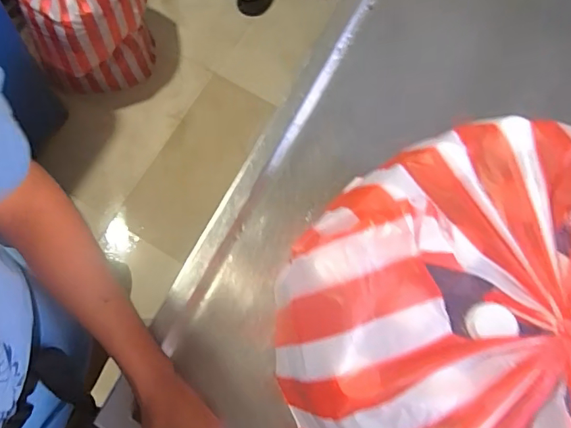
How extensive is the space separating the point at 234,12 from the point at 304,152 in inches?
44.91

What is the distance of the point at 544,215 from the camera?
398 millimetres

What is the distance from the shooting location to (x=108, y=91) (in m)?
1.449

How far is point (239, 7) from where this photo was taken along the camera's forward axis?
1599 millimetres

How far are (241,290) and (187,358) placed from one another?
0.325 feet

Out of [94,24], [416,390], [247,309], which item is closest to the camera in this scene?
[416,390]

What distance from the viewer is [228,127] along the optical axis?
61.35 inches

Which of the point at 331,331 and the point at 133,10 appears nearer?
the point at 331,331

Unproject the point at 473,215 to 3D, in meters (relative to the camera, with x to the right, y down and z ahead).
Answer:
(0.139, 0.001, 0.394)

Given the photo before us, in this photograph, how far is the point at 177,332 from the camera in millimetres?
532

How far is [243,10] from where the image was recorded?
158.5 cm

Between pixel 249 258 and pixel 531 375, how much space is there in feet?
1.003

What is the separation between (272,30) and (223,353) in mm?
1295

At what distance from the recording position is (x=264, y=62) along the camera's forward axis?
1.559 m

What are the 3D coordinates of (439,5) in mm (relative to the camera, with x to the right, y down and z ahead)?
(216, -304, 745)

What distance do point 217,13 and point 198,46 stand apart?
0.429 feet

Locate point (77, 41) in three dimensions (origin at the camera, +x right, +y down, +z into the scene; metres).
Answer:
(-0.540, -0.450, 1.165)

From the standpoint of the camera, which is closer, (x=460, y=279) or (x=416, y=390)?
(x=416, y=390)

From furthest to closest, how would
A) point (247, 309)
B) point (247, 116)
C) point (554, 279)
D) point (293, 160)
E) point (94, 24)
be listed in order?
point (247, 116) → point (94, 24) → point (293, 160) → point (247, 309) → point (554, 279)

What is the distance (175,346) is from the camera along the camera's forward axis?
531 millimetres

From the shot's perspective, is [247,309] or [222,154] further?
[222,154]

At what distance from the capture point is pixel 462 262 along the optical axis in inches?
14.86
